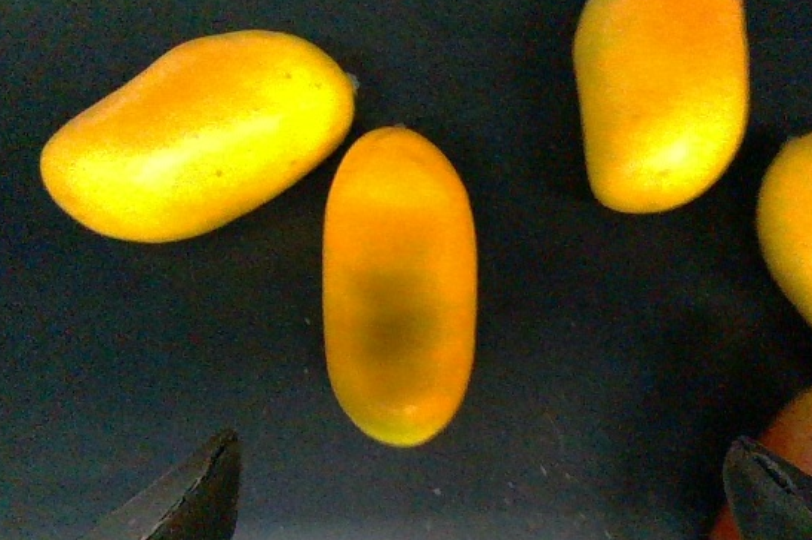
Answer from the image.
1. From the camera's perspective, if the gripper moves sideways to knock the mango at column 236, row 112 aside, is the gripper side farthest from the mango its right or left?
Right.
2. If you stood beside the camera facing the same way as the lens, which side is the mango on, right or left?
Left.
